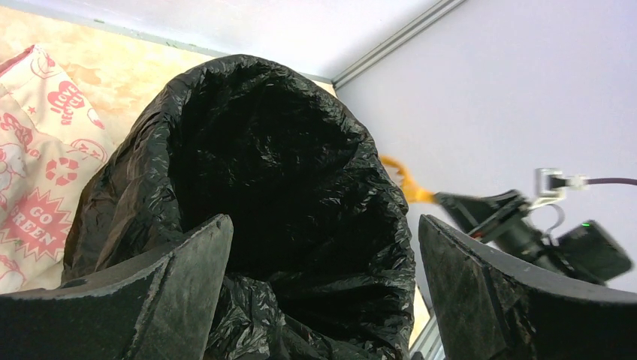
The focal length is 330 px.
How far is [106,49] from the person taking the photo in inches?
17.82

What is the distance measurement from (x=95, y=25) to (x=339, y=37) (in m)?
0.519

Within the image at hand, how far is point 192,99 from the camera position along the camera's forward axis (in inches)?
7.54

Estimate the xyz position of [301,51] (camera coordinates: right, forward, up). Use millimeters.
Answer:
(-55, 796, 318)

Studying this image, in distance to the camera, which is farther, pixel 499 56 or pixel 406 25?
pixel 406 25

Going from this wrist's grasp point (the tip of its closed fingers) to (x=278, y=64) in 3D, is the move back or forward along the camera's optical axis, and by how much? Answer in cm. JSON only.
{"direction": "forward", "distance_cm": 10.3}

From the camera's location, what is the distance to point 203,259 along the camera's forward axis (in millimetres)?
113

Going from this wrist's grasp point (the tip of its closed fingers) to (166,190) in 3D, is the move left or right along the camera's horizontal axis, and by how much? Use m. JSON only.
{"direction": "left", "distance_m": 0.068}

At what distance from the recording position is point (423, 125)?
88.7 centimetres

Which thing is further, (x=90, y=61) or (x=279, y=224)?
(x=90, y=61)

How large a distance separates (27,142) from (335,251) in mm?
312

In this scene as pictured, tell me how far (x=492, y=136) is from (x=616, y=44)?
281mm

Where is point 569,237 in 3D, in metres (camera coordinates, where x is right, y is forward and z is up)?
(0.333, 0.435, -0.078)

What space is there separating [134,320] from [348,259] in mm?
258

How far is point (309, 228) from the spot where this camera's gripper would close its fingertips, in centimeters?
22.0

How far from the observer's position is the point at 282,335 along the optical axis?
18.1cm

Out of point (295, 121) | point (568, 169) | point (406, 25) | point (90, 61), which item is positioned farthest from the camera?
point (406, 25)

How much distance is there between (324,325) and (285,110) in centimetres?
18.7

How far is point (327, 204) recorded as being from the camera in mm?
352

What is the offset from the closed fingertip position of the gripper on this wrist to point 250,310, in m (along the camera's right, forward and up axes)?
(-0.036, 0.010, -0.045)

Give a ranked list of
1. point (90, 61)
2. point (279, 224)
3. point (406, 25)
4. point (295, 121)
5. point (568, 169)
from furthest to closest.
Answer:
1. point (406, 25)
2. point (568, 169)
3. point (90, 61)
4. point (279, 224)
5. point (295, 121)

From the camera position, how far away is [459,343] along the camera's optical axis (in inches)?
4.11

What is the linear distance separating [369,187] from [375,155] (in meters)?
0.034

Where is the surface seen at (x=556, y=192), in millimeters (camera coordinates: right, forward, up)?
(320, 442, -17)

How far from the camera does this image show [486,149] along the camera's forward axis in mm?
803

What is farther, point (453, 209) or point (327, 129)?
point (453, 209)

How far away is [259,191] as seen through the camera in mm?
375
